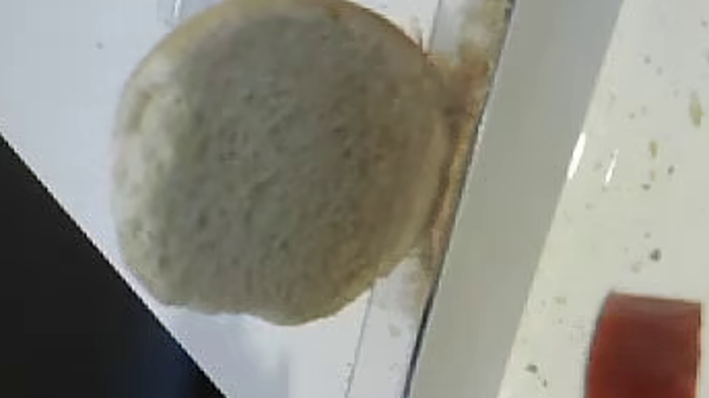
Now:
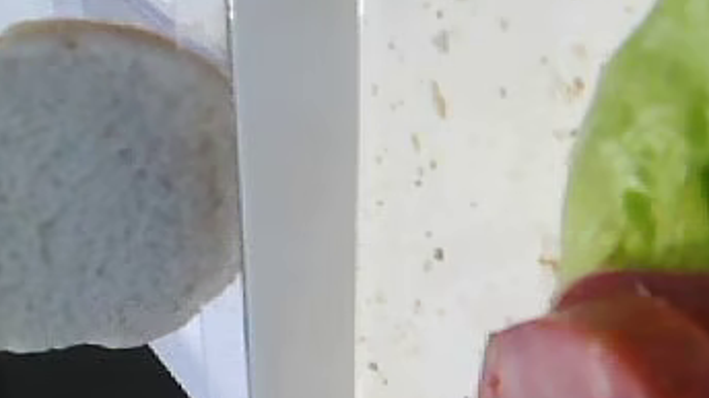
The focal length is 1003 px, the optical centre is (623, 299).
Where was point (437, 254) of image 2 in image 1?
[653, 255]
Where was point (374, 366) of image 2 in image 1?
[533, 367]
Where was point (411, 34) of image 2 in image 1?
[676, 49]
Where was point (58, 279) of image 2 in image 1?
[251, 243]
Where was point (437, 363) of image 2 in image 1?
hidden
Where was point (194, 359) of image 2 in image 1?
[260, 370]
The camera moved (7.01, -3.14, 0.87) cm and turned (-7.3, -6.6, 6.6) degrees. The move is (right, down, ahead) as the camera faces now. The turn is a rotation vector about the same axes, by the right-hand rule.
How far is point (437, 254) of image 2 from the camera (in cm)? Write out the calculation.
Same point in image 1: (653, 255)
Lens distortion: small
Corrected for the turn = (653, 255) rotated by (7.3, 6.6, -6.6) degrees = (758, 115)
Parallax in x = 758 - 437 = 321 px
Pixels from centre = 758 - 623 = 135 px
Depth = (focal length * move right - pixels from centre * move ahead) / parallax = (1003 * 7.01 - 135 * 0.87) / 321 = (7031.03 - 117.45) / 321 = 6913.58 / 321 = 21.5 cm
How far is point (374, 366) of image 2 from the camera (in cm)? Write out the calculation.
Same point in image 1: (533, 367)
Lens distortion: small
Corrected for the turn = (533, 367) rotated by (7.3, 6.6, -6.6) degrees = (650, 242)
Parallax in x = 650 - 374 = 276 px
Pixels from centre = 650 - 623 = 27 px
Depth = (focal length * move right - pixels from centre * move ahead) / parallax = (1003 * 7.01 - 27 * 0.87) / 276 = (7031.03 - 23.49) / 276 = 7007.54 / 276 = 25.4 cm
